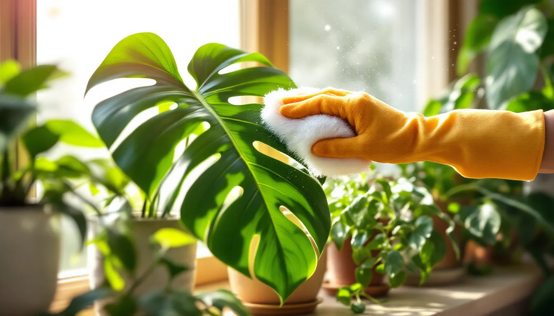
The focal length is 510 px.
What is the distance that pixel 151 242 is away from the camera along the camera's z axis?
676mm

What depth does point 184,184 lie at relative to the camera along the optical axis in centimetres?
109

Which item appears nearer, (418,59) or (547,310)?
(547,310)

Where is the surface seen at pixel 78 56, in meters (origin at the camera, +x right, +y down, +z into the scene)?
(-0.36, -0.19, 0.93)

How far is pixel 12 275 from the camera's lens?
22.7 inches

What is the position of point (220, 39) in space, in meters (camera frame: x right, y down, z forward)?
(-0.13, -0.27, 1.16)

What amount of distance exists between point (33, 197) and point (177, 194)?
1.18 ft

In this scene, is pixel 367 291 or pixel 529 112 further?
pixel 367 291

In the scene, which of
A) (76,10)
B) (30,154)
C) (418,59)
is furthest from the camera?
(418,59)

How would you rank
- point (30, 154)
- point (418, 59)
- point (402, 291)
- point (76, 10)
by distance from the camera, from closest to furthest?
1. point (30, 154)
2. point (76, 10)
3. point (402, 291)
4. point (418, 59)

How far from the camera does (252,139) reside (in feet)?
2.12

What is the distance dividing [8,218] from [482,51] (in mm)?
1666

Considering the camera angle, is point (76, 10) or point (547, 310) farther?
point (547, 310)

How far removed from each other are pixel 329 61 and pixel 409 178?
38cm

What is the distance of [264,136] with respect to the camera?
650 millimetres

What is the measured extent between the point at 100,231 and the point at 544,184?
4.78ft

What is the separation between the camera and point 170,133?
60cm

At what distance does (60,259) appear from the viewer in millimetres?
620

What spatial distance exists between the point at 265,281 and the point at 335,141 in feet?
0.62

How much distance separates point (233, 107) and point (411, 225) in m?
0.45

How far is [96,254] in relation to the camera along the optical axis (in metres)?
0.70

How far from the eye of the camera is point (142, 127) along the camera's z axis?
23.3 inches

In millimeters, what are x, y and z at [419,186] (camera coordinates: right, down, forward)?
(364, 72, 1298)
